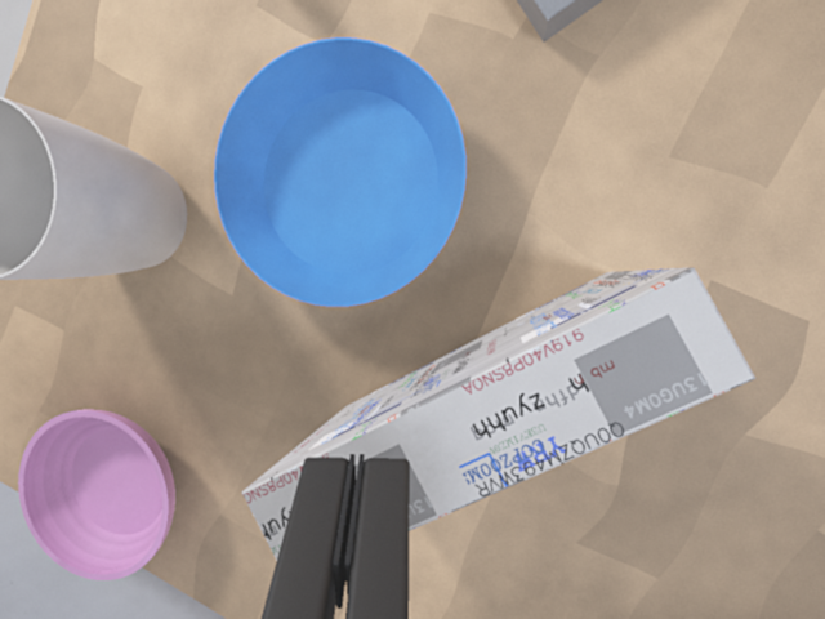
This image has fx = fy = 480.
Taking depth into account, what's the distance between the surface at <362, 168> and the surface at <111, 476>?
10 inches
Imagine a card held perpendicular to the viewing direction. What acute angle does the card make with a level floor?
11 deg
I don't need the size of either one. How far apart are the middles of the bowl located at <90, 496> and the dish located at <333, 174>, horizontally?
9 inches
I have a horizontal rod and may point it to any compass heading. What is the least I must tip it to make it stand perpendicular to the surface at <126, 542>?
49 deg
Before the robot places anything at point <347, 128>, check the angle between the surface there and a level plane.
0 deg
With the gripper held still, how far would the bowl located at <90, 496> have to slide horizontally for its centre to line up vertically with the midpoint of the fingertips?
9 inches
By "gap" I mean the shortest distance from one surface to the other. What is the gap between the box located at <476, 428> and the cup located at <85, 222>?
5 inches
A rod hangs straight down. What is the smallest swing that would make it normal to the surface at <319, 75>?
55 deg
